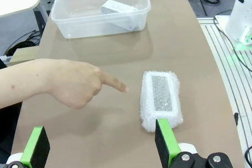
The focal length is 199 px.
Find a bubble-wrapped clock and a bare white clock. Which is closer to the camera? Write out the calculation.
Bubble-wrapped clock: pixel (161, 100), depth ≈ 43.4 cm
Bare white clock: pixel (118, 9), depth ≈ 65.3 cm
Compare the depths: 43.4 < 65.3
Closer to the camera: bubble-wrapped clock
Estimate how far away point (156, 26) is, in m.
0.682
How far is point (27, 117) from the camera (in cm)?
53.1
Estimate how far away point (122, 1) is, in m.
0.757
